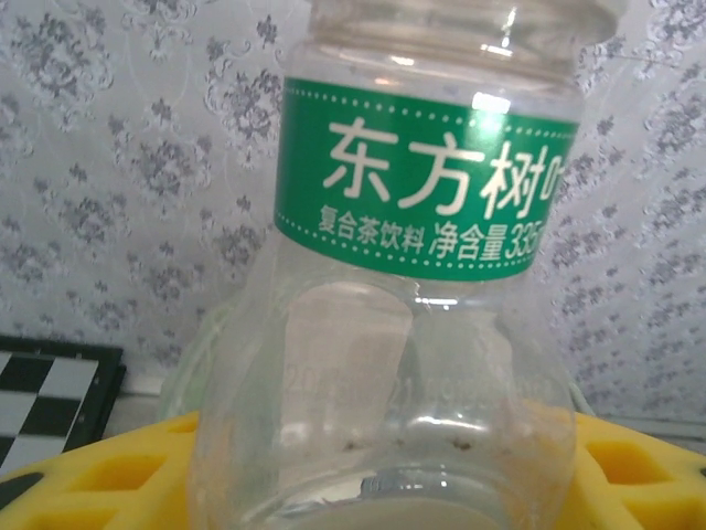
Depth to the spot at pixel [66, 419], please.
Approx. 409 mm.
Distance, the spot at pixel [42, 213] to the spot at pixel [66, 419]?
Approx. 205 mm.
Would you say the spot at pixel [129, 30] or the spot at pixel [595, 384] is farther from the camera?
The spot at pixel [595, 384].
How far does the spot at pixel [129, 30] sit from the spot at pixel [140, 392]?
Approx. 389 mm.
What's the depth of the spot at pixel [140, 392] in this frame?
Approx. 487 mm.
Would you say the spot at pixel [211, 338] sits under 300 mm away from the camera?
Yes.
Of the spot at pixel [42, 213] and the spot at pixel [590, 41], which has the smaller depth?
The spot at pixel [590, 41].
